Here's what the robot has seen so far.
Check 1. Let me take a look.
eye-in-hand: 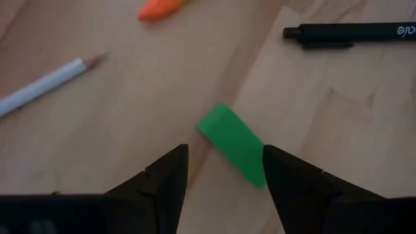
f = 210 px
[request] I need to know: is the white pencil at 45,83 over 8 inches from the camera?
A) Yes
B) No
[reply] B)
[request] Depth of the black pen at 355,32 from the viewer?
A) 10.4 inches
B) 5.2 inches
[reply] B)
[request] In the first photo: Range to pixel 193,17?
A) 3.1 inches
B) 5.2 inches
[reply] B)
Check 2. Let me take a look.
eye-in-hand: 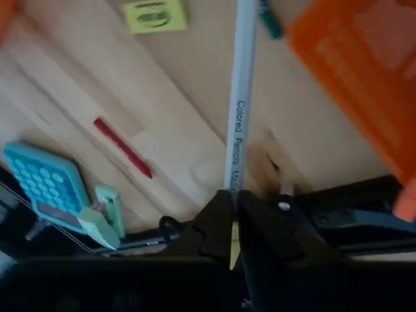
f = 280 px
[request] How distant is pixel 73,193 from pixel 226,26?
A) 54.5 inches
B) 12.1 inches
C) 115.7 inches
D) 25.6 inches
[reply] B)
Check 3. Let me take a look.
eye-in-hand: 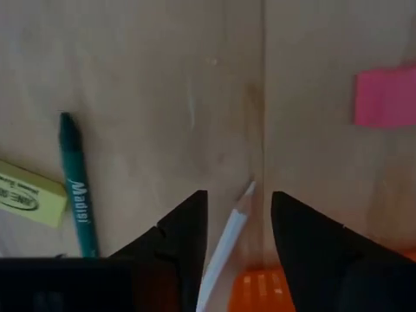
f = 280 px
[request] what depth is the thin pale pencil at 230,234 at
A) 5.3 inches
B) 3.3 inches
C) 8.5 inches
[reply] A)
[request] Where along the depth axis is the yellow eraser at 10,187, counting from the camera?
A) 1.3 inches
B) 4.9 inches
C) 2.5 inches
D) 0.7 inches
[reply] B)
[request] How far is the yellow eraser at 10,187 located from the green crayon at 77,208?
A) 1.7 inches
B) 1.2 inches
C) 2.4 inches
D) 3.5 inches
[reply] B)
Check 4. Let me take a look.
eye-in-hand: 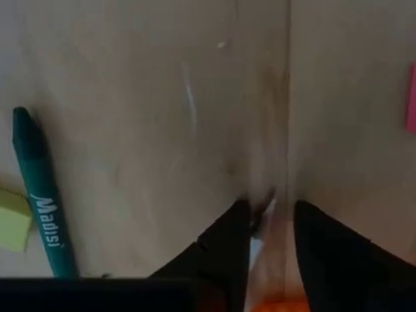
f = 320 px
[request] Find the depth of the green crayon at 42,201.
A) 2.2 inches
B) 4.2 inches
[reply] B)
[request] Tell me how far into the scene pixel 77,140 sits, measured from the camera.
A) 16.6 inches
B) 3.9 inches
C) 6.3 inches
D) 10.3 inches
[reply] B)
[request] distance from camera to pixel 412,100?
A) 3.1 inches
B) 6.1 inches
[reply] A)
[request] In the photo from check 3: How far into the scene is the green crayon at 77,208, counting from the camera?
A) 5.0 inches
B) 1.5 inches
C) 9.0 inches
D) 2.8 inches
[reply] A)
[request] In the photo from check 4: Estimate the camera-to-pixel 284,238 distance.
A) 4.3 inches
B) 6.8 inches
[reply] A)
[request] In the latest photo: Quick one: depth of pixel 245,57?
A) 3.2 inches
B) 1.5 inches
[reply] A)
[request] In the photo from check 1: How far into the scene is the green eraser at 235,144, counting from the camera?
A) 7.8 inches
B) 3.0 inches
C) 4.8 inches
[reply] C)
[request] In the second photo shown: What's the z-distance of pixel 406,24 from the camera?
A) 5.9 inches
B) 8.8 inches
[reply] A)
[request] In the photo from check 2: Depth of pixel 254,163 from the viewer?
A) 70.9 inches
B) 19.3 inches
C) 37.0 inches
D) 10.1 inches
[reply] D)
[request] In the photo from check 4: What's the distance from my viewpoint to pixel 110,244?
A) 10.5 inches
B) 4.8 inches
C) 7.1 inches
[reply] B)
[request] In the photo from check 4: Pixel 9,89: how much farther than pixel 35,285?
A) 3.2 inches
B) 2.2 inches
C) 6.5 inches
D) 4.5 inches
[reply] B)
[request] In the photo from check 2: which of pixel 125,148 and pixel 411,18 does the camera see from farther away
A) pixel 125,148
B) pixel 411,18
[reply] A)
